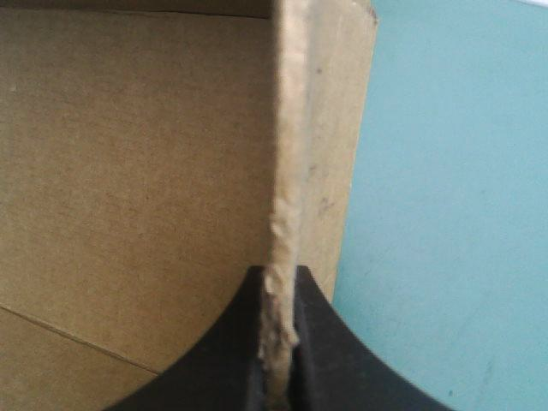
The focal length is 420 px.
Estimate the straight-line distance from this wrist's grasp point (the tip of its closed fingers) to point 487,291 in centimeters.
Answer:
28.3

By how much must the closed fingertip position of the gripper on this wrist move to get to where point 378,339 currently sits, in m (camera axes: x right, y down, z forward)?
(0.083, 0.091, 0.219)

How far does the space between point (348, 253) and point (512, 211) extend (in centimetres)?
14.2

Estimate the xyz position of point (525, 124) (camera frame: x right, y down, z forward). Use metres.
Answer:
(0.225, -0.055, 0.381)

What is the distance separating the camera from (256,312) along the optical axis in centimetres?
9.1

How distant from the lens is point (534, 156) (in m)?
0.371

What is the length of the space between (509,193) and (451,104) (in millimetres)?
95

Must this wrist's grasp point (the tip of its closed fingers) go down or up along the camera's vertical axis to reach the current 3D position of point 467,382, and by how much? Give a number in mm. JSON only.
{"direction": "down", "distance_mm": 119}

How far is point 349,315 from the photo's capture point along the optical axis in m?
0.350

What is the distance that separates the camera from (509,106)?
1.270 feet

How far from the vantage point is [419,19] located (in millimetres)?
420

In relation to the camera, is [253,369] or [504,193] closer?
[253,369]

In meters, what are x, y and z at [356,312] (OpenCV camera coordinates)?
(0.069, 0.105, 0.350)

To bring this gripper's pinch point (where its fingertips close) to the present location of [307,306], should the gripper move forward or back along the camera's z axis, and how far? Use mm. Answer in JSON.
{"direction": "back", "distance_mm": 28}

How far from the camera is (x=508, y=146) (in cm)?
37.7

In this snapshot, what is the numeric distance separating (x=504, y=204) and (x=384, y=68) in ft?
0.539

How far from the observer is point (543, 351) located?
12.67 inches

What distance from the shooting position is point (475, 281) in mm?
346

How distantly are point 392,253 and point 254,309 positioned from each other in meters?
0.288

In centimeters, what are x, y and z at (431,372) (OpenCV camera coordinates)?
(12.3, 14.5, 33.1)

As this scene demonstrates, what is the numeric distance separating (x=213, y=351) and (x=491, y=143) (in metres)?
0.372

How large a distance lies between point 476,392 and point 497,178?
174 millimetres

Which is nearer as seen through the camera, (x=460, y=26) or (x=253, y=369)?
(x=253, y=369)

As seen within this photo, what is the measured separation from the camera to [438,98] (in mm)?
397
